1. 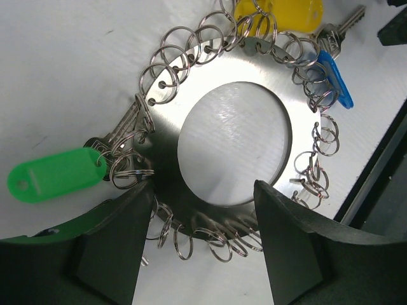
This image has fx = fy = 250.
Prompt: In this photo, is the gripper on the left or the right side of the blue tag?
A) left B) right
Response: A

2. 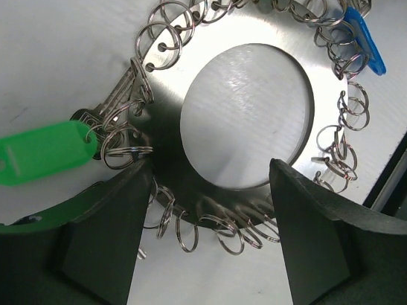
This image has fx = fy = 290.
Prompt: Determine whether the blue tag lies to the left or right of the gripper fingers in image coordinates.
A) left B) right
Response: B

